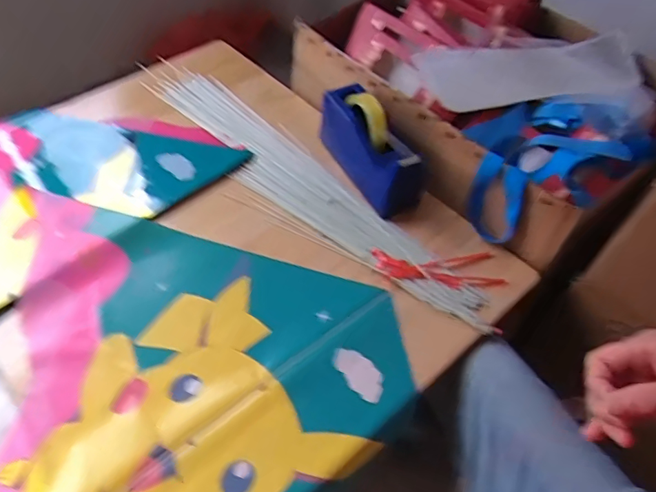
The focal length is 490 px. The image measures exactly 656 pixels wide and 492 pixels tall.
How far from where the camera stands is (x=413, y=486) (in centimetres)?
85.1

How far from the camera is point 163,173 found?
77.1 cm

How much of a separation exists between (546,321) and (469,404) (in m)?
0.19

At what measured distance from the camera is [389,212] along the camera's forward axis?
2.411ft

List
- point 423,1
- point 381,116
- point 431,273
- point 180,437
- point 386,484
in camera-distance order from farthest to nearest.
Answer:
point 423,1 → point 386,484 → point 381,116 → point 431,273 → point 180,437

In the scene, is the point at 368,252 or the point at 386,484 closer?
the point at 368,252

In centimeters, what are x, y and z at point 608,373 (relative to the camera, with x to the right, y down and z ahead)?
(21.5, 9.9, 39.5)

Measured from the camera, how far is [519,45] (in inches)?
33.48

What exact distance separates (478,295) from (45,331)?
0.56m

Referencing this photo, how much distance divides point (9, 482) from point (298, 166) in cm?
56.4

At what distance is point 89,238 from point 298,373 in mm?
356

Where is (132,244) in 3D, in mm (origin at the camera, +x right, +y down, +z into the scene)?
(-274, -1, 675)

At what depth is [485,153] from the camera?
0.69 metres

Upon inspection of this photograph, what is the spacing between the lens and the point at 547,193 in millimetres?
652

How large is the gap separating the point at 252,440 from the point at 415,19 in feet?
2.52

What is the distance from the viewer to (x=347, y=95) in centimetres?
77.3

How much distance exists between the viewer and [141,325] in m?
0.61

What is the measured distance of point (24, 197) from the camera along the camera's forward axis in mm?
705

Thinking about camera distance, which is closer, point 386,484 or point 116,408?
point 116,408

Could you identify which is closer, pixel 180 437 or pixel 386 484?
pixel 180 437

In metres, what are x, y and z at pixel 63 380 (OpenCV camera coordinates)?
(-0.313, 0.159, 0.564)

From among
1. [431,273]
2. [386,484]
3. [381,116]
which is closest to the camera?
[431,273]

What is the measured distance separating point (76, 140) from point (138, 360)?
423mm
